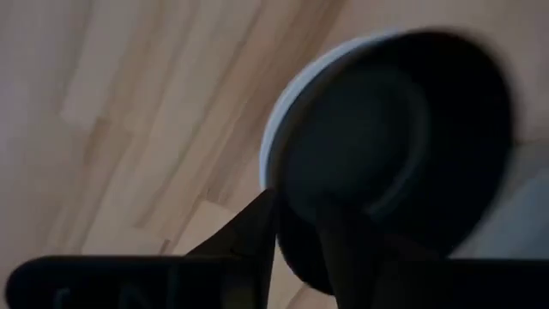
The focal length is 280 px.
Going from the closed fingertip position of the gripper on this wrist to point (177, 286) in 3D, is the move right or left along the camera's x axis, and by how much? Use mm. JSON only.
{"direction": "left", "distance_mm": 23}

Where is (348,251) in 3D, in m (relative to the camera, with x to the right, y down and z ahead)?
(0.020, 0.026, 0.076)

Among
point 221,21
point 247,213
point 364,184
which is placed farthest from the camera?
point 364,184

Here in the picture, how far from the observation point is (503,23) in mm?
225

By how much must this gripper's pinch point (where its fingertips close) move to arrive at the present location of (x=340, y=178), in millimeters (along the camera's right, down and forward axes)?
(39, -3, 100)

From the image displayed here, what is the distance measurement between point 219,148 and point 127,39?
0.099 m

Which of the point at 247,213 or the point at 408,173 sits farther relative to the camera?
the point at 408,173

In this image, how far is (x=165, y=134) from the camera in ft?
0.701

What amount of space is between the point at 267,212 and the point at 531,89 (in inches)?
11.87

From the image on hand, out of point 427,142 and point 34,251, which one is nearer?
point 427,142

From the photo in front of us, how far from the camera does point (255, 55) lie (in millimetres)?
203

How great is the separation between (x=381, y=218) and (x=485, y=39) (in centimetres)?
17.3

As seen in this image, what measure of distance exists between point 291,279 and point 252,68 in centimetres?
21.3

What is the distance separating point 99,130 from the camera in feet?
0.672

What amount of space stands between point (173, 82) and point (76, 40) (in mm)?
65

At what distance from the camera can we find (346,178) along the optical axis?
21.1 centimetres

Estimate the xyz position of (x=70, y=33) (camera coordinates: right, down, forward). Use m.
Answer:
(-0.135, -0.081, 0.180)

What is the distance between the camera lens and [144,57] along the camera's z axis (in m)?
0.192

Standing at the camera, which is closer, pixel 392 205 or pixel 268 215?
pixel 268 215

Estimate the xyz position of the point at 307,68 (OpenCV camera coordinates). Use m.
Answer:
(0.024, -0.067, 0.211)

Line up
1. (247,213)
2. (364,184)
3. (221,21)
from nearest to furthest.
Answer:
(247,213)
(221,21)
(364,184)

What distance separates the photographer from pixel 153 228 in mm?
242

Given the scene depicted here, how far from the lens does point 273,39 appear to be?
0.661 ft

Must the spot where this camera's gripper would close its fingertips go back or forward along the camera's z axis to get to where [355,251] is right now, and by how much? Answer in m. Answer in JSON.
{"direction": "back", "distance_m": 0.038}

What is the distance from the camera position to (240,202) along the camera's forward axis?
24.6 centimetres

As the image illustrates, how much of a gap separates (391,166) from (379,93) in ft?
0.193

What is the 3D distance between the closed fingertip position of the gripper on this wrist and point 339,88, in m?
0.111
